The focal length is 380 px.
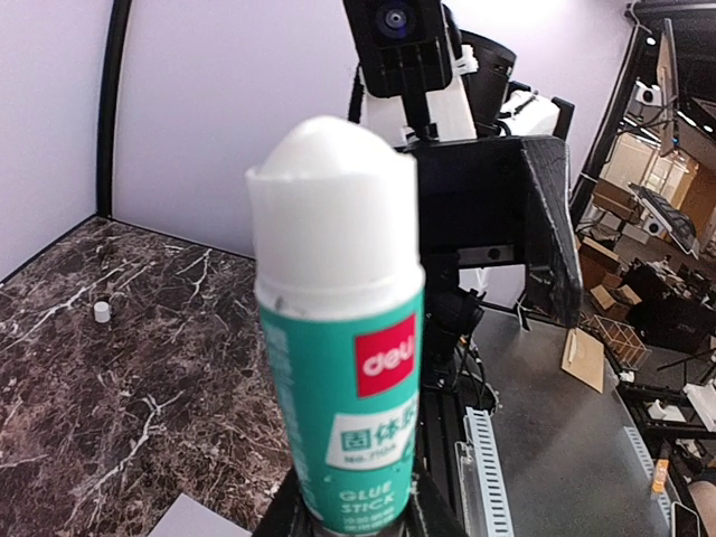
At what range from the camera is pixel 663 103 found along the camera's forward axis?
1.686 feet

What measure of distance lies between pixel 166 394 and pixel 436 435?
36.4 cm

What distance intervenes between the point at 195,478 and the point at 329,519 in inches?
14.66

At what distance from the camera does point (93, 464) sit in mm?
314

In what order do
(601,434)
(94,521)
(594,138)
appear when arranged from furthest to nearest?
(594,138), (601,434), (94,521)

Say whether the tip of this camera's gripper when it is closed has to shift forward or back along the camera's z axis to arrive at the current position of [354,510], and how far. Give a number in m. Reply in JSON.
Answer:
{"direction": "back", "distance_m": 0.033}

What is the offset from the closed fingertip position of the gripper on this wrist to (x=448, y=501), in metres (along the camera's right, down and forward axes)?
(0.120, 0.231, 0.312)

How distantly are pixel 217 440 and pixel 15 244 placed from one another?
1.727 ft

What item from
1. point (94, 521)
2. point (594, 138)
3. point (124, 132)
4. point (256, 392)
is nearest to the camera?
point (94, 521)

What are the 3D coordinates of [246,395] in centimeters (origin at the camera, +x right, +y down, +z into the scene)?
(-13.2, 16.2, 46.9)

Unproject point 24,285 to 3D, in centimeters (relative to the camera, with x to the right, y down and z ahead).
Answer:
(-54.4, 2.6, 48.3)

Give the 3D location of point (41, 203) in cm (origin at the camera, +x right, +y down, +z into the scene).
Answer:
(-58.8, -12.9, 56.6)

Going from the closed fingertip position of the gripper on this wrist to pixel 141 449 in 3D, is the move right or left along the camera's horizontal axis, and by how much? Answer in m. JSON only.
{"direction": "left", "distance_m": 0.233}

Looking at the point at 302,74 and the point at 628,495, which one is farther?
the point at 302,74

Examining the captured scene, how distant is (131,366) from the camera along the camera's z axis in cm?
44.5

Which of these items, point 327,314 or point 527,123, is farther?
point 527,123

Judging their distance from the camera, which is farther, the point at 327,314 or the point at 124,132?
the point at 124,132

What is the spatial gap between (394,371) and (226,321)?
1.868 feet

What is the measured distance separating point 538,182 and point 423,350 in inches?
21.04

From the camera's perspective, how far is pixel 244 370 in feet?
1.657

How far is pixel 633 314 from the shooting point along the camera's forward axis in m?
2.830

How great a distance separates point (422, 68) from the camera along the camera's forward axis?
13.7 centimetres

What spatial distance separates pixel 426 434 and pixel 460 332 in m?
0.164

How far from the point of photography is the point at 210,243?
0.828m

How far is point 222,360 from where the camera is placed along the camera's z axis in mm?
508

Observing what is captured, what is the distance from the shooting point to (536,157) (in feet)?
0.421

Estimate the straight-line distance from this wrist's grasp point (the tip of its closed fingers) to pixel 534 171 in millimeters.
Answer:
113
